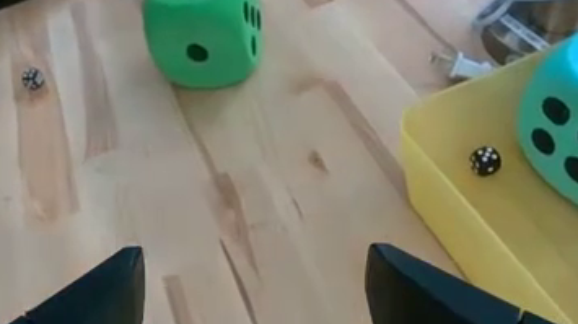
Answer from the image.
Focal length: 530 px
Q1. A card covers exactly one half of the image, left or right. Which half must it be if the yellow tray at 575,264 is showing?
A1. left

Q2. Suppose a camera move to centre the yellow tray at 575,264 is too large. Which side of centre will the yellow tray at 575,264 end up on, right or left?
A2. left

